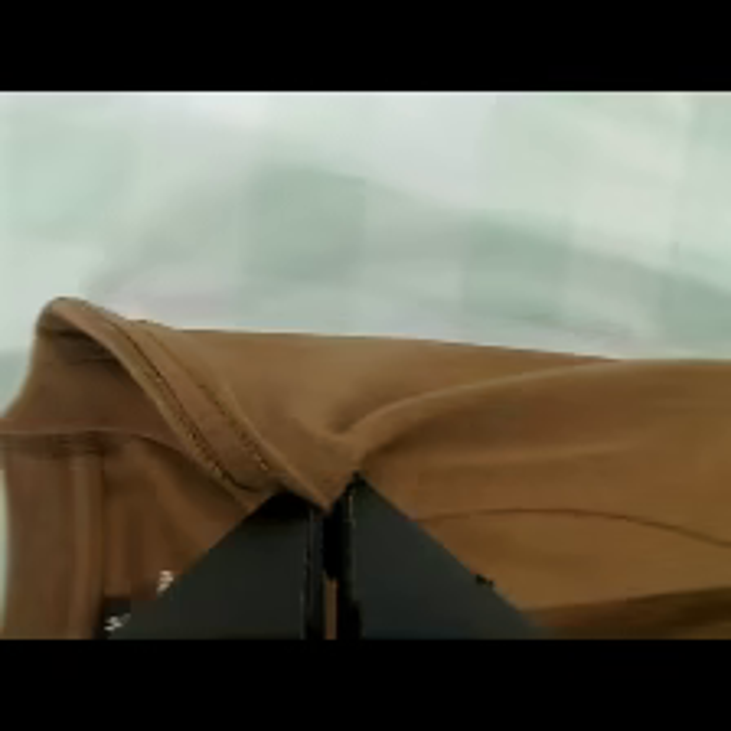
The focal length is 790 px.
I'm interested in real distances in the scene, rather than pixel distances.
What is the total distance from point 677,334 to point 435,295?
0.317 ft

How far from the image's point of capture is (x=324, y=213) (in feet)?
0.89

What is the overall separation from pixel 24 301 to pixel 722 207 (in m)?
0.25

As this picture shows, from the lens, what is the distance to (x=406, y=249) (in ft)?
0.91

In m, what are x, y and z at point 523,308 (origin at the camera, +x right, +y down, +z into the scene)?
(0.067, -0.026, 0.286)

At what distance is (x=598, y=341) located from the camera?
0.29m

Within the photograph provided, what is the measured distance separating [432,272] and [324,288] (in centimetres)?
3.9

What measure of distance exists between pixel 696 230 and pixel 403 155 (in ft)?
0.38

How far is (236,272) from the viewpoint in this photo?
0.879 ft

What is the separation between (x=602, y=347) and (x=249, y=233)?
5.39 inches

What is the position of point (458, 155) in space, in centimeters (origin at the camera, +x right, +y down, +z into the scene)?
(4.2, -7.9, 27.7)

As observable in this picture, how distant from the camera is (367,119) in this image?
0.27 m

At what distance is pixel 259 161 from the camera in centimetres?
26.6

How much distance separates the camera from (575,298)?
11.40 inches

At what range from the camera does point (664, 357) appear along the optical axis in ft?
0.98

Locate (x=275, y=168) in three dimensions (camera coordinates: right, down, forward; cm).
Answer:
(-2.2, -7.2, 26.7)

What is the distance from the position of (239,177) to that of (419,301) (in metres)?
0.08

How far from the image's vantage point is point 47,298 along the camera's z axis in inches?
10.18
